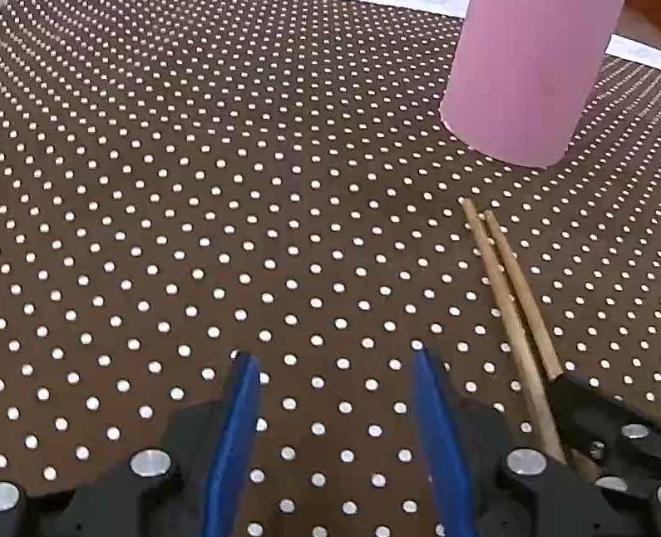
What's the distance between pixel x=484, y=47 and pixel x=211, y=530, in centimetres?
Close to 24.2 cm.

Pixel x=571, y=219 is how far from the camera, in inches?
Close to 9.2 in.

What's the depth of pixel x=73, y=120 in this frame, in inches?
Pixel x=73, y=120 sits about 9.2 in away.

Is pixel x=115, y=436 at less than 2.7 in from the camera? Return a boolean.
false

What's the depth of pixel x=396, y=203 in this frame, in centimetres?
The camera is 22.2 cm from pixel x=396, y=203.

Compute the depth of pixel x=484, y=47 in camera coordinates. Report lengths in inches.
Close to 9.2 in.

